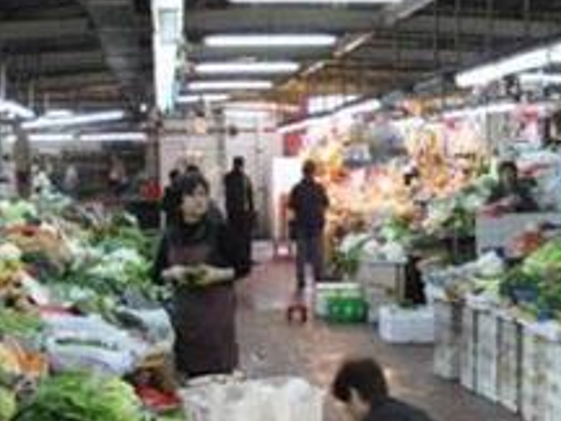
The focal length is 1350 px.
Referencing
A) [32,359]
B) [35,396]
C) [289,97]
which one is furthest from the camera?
[289,97]

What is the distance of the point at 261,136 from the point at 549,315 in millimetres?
23785

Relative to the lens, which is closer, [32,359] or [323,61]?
[32,359]

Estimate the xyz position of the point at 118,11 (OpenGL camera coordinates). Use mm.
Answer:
(-1419, 1768, -12389)

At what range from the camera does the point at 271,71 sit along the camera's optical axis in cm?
2470

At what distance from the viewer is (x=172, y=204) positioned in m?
9.55

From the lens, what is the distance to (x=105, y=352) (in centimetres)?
685

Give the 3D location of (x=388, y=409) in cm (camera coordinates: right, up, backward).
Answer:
(48, -88, -597)

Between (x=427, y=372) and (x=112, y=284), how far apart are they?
3434mm

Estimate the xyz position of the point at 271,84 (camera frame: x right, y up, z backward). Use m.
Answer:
(-0.17, 2.69, -29.21)

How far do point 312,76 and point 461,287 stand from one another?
20.4 m

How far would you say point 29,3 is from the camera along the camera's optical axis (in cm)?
1723

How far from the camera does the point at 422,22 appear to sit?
819 inches

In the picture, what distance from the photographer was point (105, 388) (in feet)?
18.5

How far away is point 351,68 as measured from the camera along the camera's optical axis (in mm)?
29296

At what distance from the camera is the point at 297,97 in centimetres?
3706

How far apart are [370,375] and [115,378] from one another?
1189mm

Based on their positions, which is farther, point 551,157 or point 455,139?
point 455,139

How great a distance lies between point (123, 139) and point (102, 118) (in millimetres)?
11185

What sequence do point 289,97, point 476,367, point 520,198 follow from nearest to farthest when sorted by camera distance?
point 476,367 < point 520,198 < point 289,97

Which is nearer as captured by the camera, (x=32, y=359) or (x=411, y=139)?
(x=32, y=359)

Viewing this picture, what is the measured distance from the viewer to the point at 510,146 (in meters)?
20.8

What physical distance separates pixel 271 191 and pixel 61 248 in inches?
794
